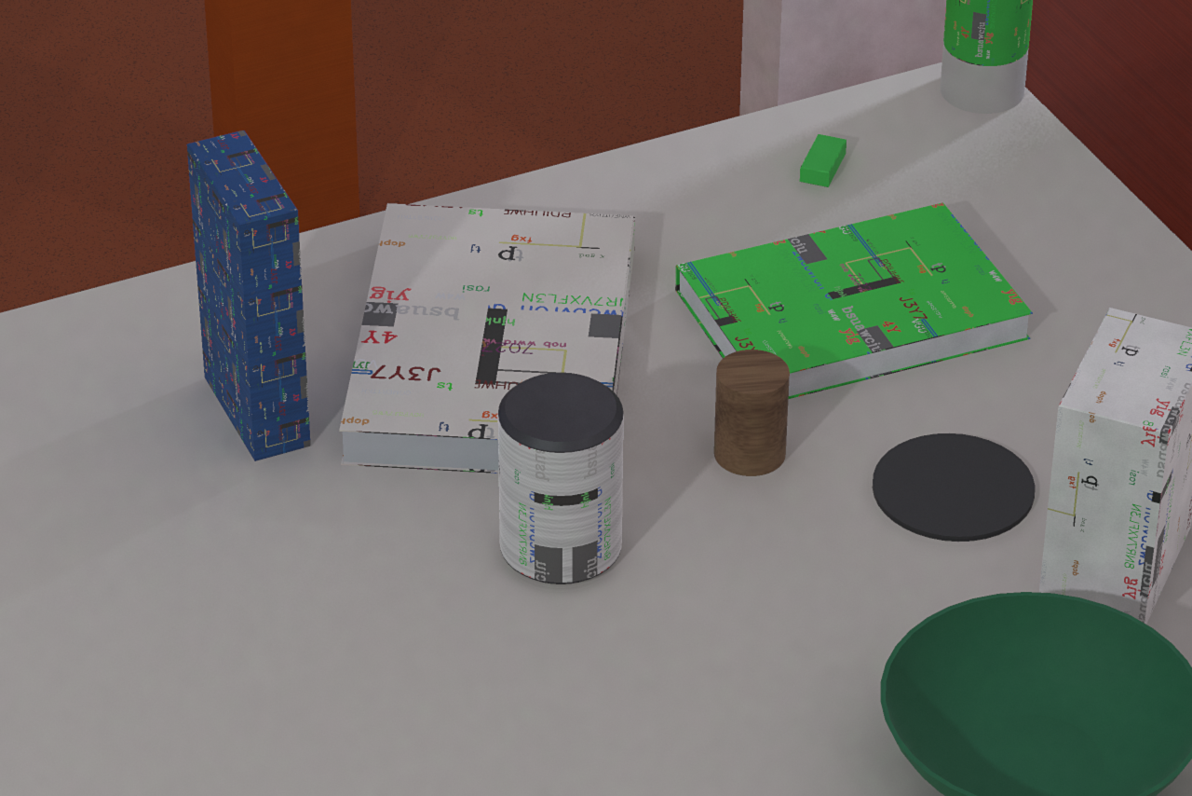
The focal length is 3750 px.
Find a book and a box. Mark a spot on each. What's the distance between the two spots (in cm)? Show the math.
Book: at (479, 326), depth: about 240.5 cm
Box: at (250, 294), depth: about 226.1 cm
Offset in the image plane: about 13.5 cm
Depth offset = 240.5 - 226.1 = 14.4 cm
Distance = sqrt(offset in the image plane^2 + depth offset^2) = sqrt(13.5^2 + 14.4^2) = 19.7 cm
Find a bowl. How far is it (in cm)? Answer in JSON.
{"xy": [1039, 699], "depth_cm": 216.5}
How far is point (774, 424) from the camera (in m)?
2.312
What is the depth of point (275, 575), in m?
2.256
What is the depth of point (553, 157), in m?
4.036
